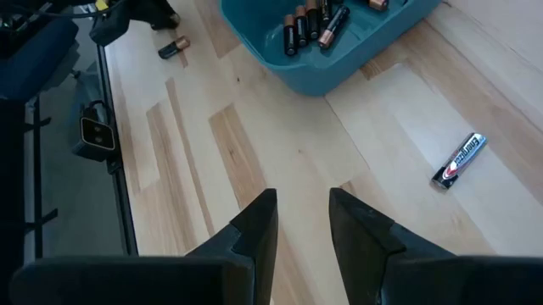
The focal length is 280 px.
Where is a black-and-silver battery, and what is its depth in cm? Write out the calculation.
Pixel: (459, 158)
Edge pixels: (438, 186), (481, 135)
Apparent size = sqrt((481 - 438)^2 + (186 - 135)^2) = 67 px
Physical size ≈ 5.2 cm
Depth = focal length * physical size / apparent size = 280 * 5.2 / 67 = 21.7 cm
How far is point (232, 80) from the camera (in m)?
0.345
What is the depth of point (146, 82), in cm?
41.2
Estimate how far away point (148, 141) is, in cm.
37.2
